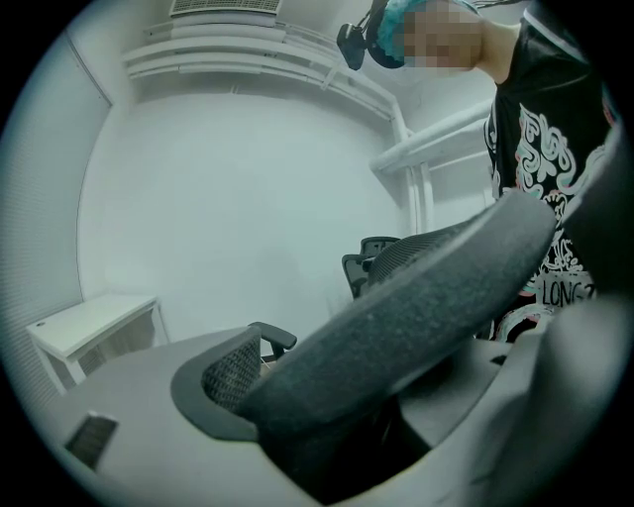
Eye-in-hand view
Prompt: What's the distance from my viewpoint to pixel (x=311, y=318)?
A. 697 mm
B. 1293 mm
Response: B. 1293 mm

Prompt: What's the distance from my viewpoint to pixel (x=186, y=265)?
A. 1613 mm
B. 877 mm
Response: B. 877 mm

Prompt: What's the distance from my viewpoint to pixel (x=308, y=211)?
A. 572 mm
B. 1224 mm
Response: B. 1224 mm

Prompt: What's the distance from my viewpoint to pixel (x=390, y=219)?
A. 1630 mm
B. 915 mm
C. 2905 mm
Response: A. 1630 mm

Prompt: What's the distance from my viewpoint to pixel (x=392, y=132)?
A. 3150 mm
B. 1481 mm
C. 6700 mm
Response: B. 1481 mm

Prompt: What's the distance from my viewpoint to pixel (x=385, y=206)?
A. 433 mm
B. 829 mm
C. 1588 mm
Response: C. 1588 mm

